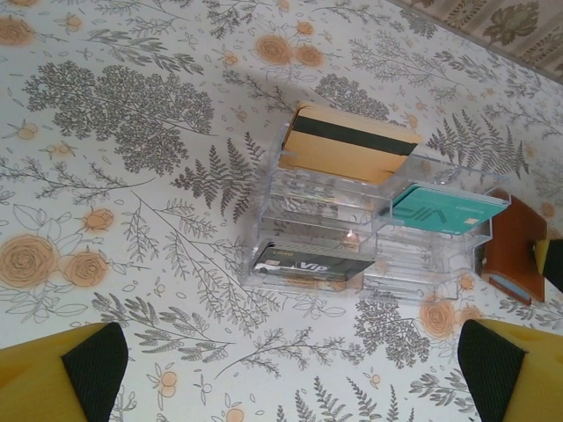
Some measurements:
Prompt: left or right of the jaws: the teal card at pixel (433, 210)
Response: Right

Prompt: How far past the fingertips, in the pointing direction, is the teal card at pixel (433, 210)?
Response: 18.0 cm

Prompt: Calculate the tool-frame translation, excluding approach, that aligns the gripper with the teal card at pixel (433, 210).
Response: 11.8 cm right, 4.8 cm down

